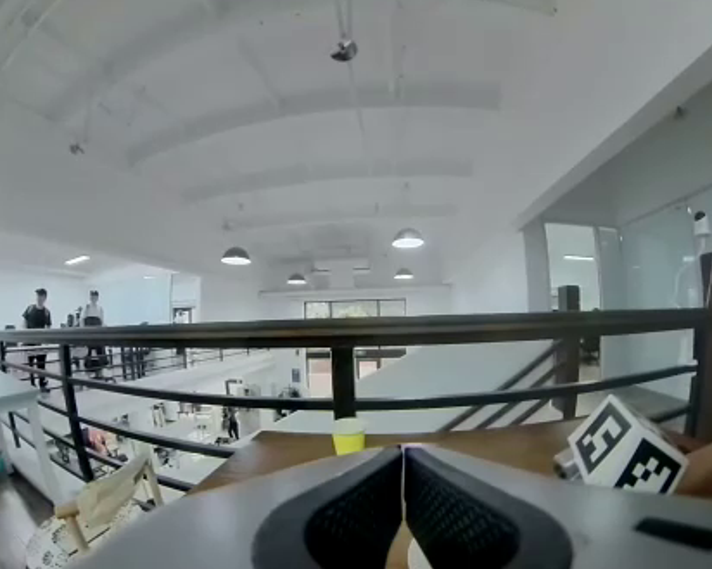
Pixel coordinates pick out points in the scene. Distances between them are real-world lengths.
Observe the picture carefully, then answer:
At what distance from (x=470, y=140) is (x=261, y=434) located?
4.123 meters

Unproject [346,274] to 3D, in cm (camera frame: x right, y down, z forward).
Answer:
(-23.7, -25.8, 644.0)

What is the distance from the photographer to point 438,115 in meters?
3.020

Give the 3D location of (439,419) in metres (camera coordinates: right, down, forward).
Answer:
(0.648, 1.072, 1.820)

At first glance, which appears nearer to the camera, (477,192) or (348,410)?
(348,410)

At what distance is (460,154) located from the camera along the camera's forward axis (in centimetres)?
360.9

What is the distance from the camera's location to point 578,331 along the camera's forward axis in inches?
22.45

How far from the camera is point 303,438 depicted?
1.878 feet

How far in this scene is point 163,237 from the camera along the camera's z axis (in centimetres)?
411.3

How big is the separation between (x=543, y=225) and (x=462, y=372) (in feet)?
7.802

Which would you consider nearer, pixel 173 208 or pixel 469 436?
pixel 469 436

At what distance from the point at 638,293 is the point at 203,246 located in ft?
24.164

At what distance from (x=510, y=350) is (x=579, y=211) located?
2.215 meters

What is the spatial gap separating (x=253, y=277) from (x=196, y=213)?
2094mm

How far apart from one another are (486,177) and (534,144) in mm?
1353

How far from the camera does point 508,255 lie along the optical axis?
329.5cm

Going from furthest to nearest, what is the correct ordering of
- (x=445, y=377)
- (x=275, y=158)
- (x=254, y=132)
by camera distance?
(x=275, y=158) → (x=254, y=132) → (x=445, y=377)

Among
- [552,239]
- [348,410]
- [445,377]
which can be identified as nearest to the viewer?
[348,410]

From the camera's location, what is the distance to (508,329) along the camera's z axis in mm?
599

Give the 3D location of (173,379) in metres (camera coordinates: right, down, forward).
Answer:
(-3.453, 1.652, 4.271)

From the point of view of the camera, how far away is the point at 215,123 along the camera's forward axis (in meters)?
3.193

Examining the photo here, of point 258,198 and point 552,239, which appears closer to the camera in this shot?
point 552,239

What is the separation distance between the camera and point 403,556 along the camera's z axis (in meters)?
0.205
